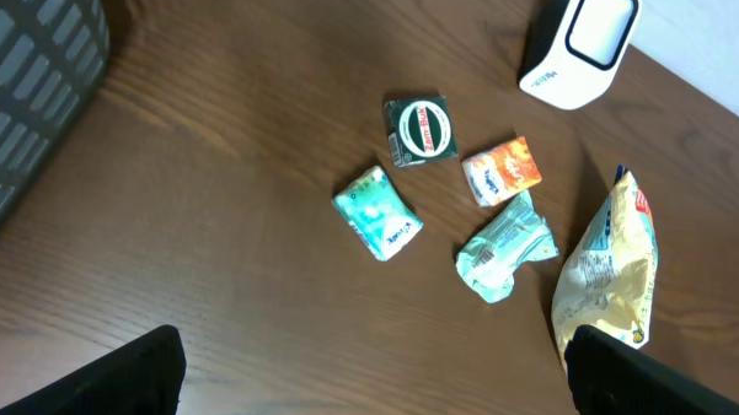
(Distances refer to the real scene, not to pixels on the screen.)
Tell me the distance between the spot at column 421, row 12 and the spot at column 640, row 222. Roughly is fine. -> 311 mm
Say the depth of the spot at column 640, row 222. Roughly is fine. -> 386 mm
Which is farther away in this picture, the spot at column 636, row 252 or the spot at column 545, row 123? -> The spot at column 545, row 123
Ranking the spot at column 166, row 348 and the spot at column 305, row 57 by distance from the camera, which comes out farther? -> The spot at column 305, row 57
